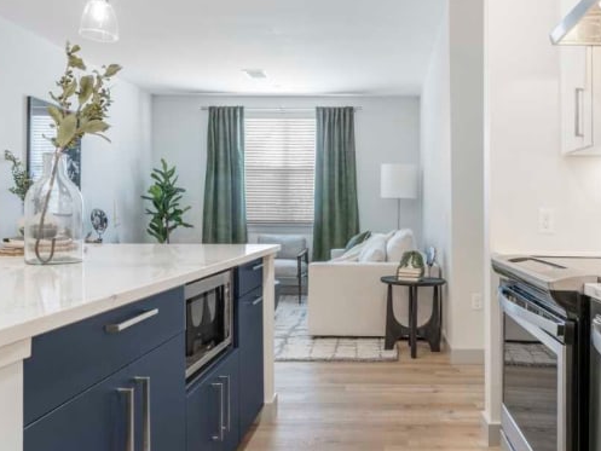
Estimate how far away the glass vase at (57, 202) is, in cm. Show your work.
Endpoints: (53, 153), (52, 263)
Actual size ≈ 33.6 cm
Apparent size = √((53 − 52)² + (263 − 153)²) = 110 px
Focal length ≈ 580 px
Distance = focal length × actual size / apparent size = 580 × 33.6 / 110 = 177.2 cm
